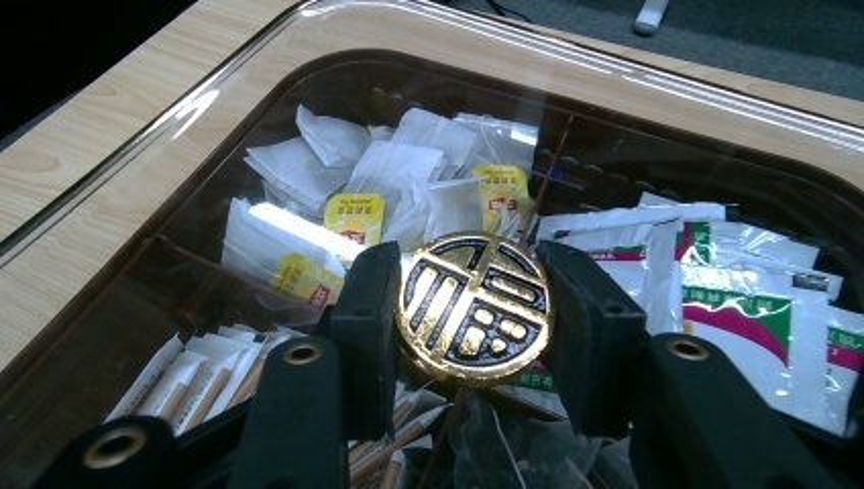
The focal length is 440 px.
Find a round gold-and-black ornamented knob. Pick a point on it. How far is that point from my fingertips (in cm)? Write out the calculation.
Where the fingertips would meet: at (466, 270), depth ≈ 11.2 cm
Round gold-and-black ornamented knob: at (475, 314), depth ≈ 8.8 cm
Forward = object depth - fingertip depth = 8.8 - 11.2 = -2.4 cm
Right of the fingertips ≈ 0.0 cm
Down from the fingertips ≈ 0.7 cm
Straight-line distance = √(forward² + right² + down²) = √((-2.4)² + 0.0² + 0.7²) = 2.5 cm
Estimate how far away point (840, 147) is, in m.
0.26
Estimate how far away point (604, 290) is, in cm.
7.9
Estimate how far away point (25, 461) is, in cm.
13.6
